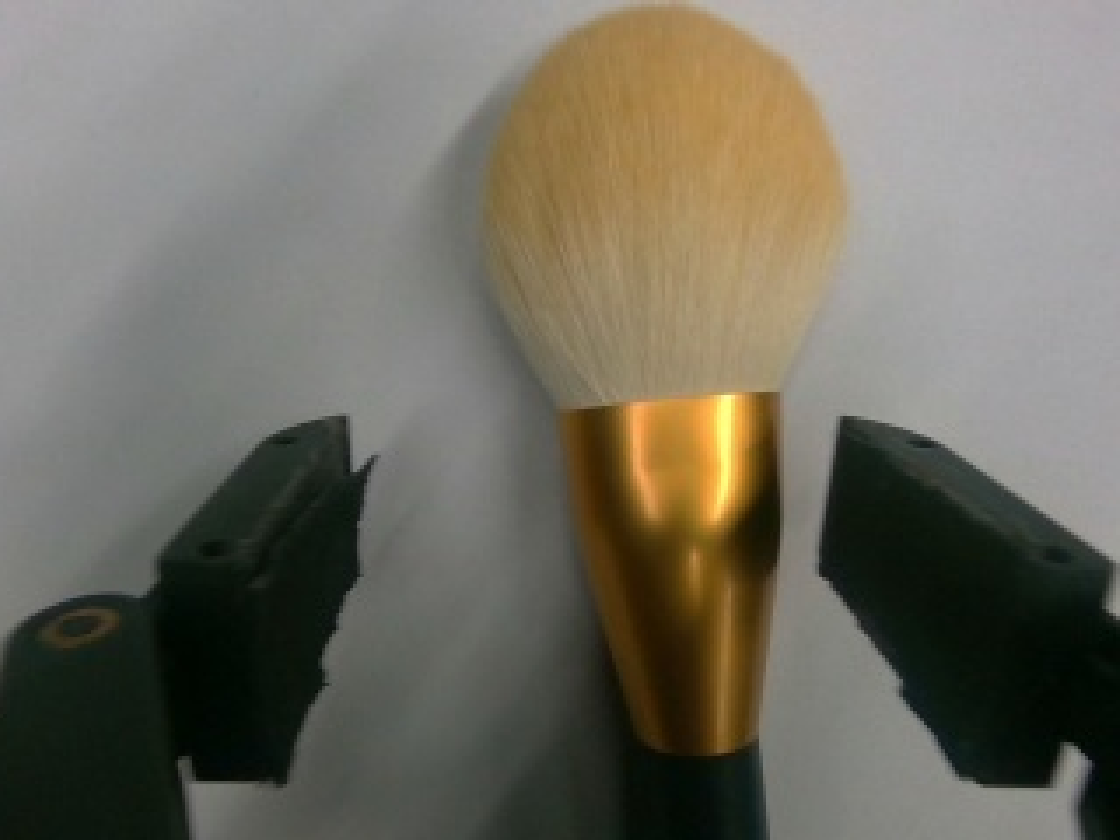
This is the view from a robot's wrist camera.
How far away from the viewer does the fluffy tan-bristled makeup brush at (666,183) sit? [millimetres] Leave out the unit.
88

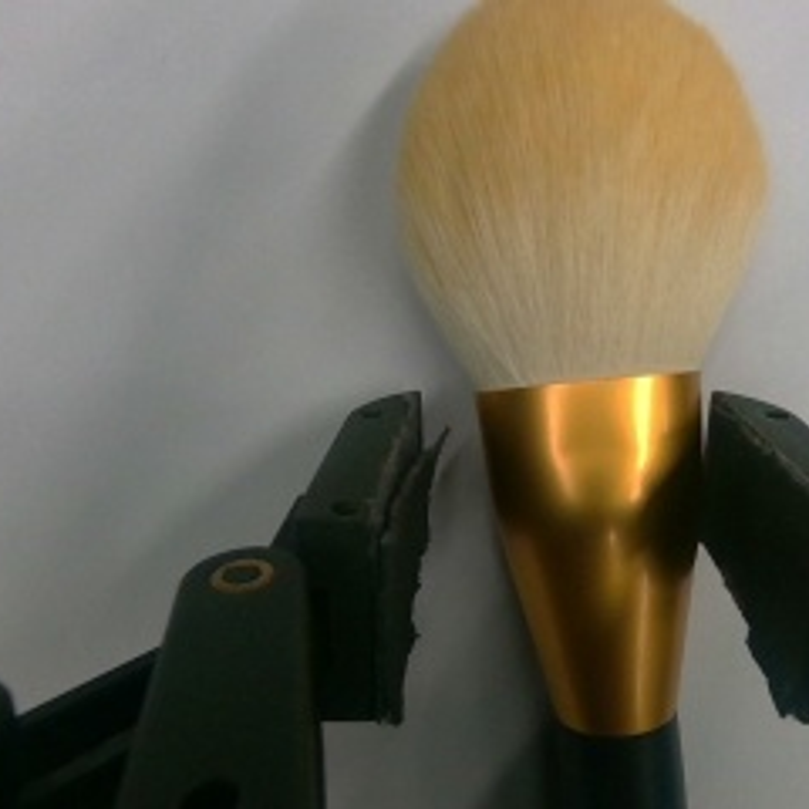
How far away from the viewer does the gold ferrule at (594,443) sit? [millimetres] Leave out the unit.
90

